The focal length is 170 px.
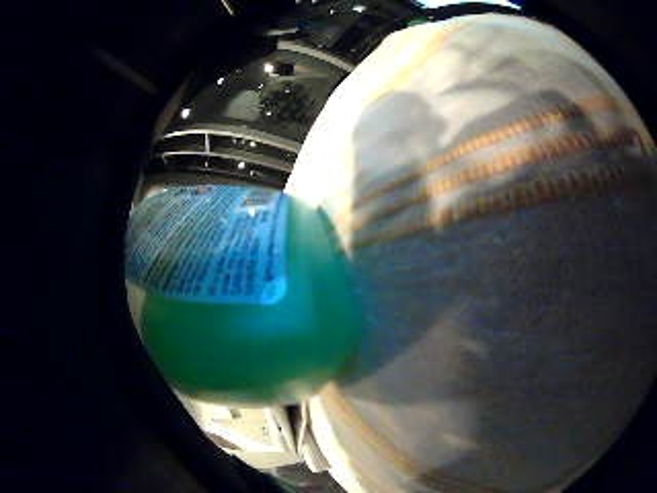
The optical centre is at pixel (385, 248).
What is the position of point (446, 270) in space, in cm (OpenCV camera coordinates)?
(1.2, 0.4, 3.3)

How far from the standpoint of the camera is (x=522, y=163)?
0.021 meters

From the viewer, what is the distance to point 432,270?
35mm

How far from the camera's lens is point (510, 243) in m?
0.024

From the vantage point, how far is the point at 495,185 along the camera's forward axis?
26mm

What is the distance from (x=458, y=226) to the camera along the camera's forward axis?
31 mm

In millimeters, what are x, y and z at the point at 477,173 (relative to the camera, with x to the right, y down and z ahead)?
(19, -15, 29)

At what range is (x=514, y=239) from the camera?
0.023m

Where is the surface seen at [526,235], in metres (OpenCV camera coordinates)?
(0.023, -0.002, 0.021)

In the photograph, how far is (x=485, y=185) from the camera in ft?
0.090

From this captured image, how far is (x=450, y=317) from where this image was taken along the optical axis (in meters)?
0.031

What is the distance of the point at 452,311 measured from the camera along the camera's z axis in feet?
0.101
